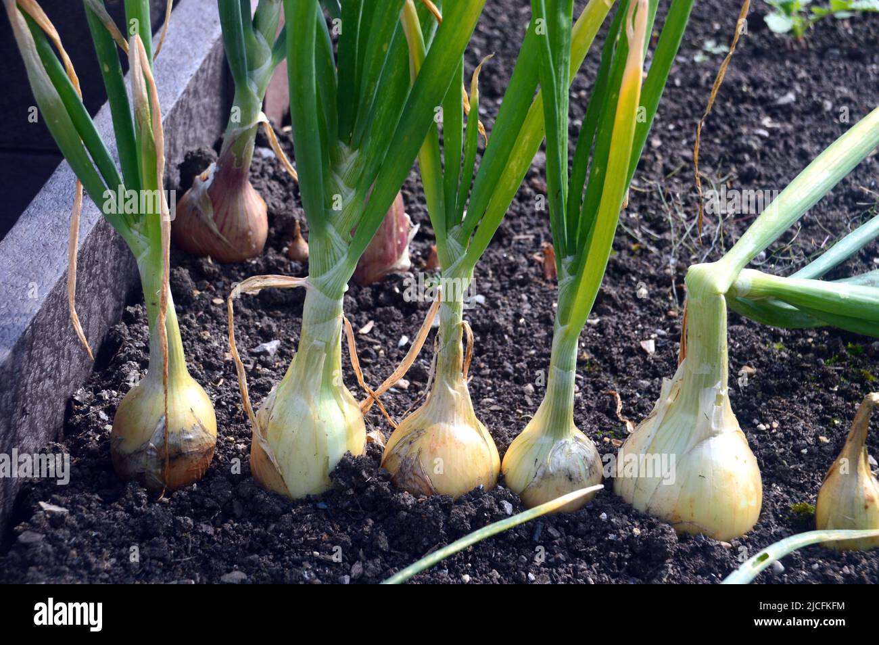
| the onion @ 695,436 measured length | 15 centimeters |
